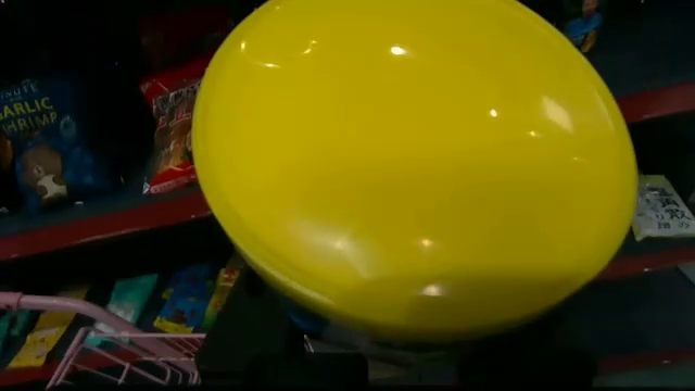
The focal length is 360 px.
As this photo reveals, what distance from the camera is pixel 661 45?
0.563m

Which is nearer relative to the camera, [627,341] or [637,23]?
[637,23]

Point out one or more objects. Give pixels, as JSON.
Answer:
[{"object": "round yellow lid", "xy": [413, 163]}]

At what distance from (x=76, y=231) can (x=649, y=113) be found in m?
0.947

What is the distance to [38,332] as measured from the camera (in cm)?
96.3

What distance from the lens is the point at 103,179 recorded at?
654 millimetres

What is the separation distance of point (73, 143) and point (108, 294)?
0.583 metres

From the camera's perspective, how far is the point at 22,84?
64.6 centimetres

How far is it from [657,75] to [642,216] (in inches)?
16.53

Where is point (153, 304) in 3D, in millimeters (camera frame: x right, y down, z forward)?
(-537, 283, 984)

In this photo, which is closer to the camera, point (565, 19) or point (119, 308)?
point (565, 19)

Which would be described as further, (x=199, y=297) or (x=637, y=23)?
(x=199, y=297)

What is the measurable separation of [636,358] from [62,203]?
56.74 inches

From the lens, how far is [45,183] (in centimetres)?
63.9

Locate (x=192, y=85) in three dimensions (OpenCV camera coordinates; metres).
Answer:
(-0.281, -0.216, 0.645)

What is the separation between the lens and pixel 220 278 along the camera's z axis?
95.8 cm

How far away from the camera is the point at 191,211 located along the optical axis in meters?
0.595

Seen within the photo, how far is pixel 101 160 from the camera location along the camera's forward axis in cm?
66.5
